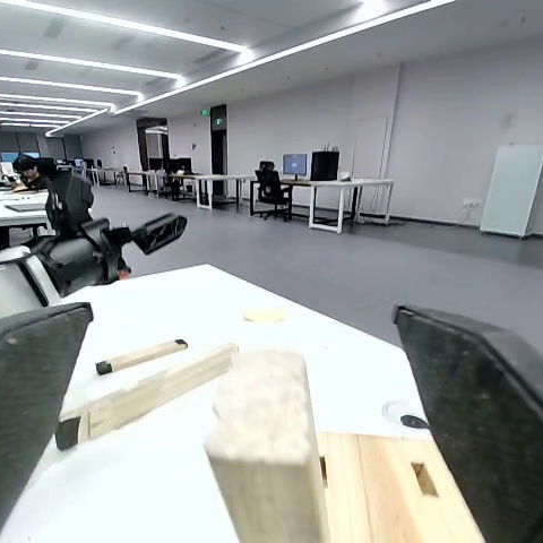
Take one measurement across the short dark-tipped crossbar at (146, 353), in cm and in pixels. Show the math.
Real size ≈ 13.5 cm
Endpoints: (96, 370), (185, 342)
Apparent size = sqrt((185 - 96)^2 + (370 - 342)^2) = 93 px
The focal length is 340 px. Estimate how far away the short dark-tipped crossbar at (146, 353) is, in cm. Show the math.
Distance = focal length * real size / apparent size = 340 * 13.5 / 93 = 49.4 cm
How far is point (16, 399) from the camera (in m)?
0.06
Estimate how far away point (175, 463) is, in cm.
33.7
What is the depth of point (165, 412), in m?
0.41
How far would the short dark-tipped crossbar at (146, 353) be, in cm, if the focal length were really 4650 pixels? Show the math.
Distance = focal length * real size / apparent size = 4650 * 13.5 / 93 = 675.0 cm
